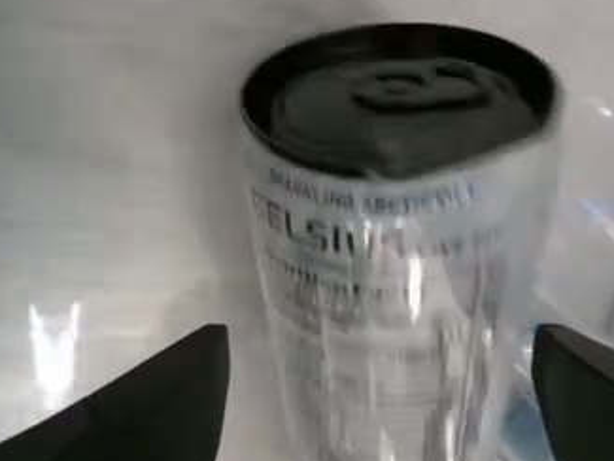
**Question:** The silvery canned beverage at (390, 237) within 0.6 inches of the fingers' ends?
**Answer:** No

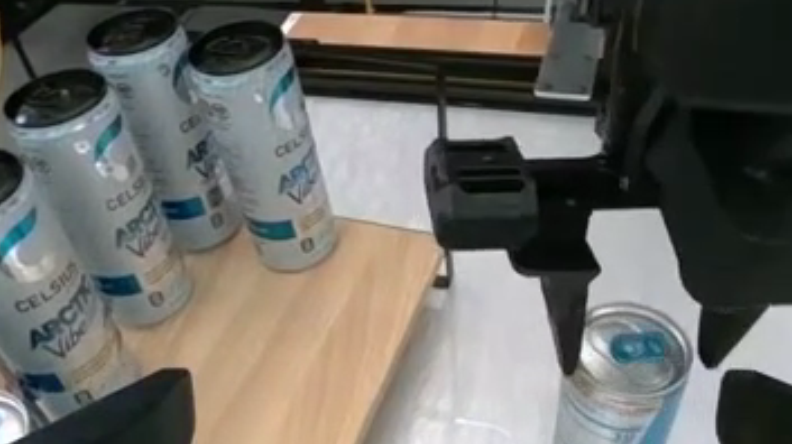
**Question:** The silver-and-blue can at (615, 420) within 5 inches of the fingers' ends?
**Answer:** No

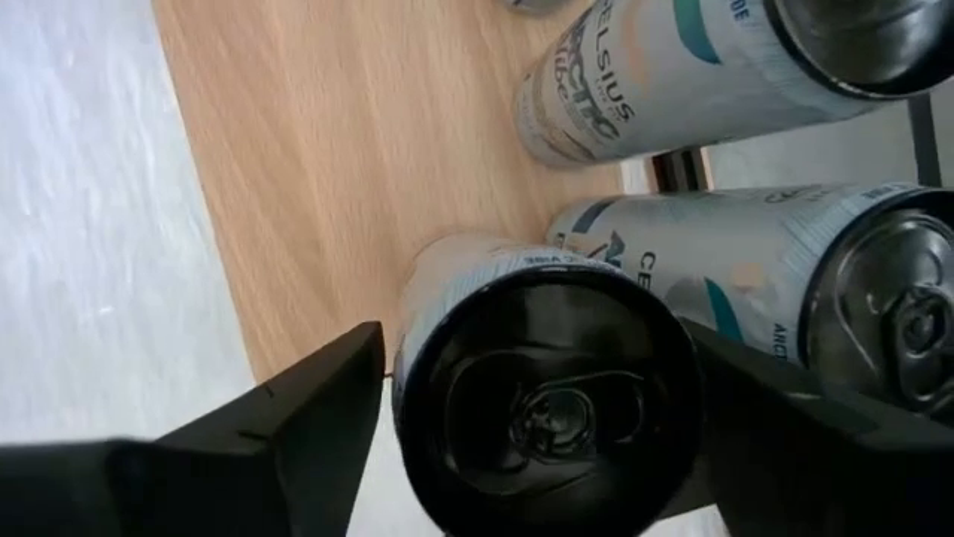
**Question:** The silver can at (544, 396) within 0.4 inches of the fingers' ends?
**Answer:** No

